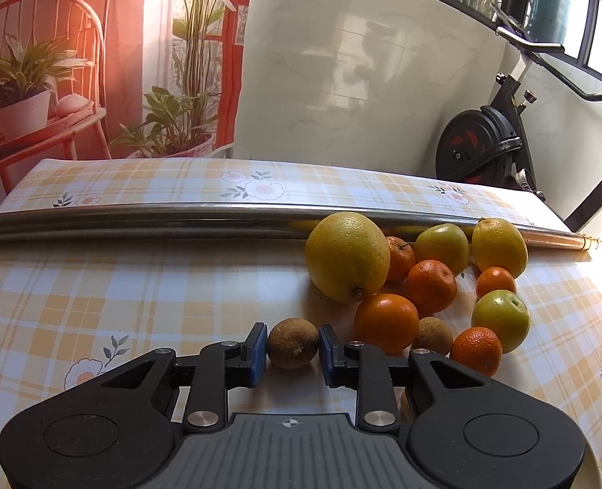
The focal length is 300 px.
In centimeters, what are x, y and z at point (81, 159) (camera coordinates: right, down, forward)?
(-53.9, -22.0, 57.5)

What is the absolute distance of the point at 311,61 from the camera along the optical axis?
107.6cm

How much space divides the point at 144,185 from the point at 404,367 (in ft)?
0.928

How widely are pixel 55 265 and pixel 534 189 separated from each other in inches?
41.07

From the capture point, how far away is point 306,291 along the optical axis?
0.664ft

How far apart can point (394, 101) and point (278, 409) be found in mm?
1421

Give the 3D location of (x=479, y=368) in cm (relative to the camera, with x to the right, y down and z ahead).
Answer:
(11.1, 7.4, 14.9)

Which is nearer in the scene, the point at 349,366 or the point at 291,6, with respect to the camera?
the point at 349,366

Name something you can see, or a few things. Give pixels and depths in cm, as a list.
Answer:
- orange (387, 323): 15.8 cm
- checked bench (136, 293): 17.4 cm
- small brown fruit (293, 342): 13.5 cm
- long metal pole (136, 219): 19.9 cm
- large yellow citrus (347, 257): 16.8 cm

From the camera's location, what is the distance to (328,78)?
1138 millimetres

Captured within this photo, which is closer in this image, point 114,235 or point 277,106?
point 114,235

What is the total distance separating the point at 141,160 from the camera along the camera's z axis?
0.321 metres

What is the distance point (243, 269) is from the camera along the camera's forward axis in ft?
0.681

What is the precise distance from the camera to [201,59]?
731mm

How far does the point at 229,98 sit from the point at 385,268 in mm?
941

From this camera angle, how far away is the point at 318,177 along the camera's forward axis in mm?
339

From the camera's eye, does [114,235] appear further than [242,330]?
Yes

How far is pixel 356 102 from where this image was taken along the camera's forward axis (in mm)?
1233
